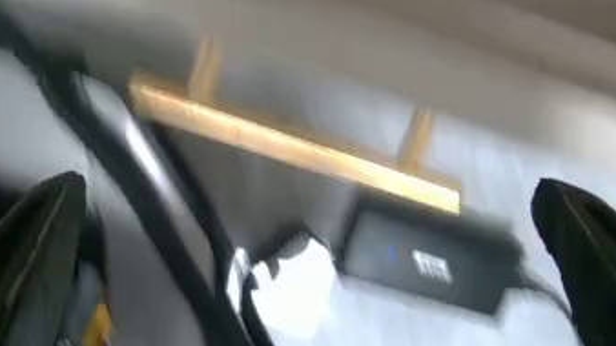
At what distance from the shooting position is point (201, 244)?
1.658 feet

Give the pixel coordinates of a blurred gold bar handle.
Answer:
(299, 150)

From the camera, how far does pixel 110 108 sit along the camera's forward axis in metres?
0.45

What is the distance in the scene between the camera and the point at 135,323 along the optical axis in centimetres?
52.3

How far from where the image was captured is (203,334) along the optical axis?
0.52 m

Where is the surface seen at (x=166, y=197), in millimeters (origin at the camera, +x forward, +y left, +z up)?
(481, 115, -20)

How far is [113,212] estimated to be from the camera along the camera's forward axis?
0.49 m

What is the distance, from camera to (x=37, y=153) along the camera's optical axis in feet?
1.66

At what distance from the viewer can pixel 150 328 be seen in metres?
0.53

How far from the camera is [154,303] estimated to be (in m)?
0.52

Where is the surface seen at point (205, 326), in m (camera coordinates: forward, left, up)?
(0.519, 0.091, -0.137)
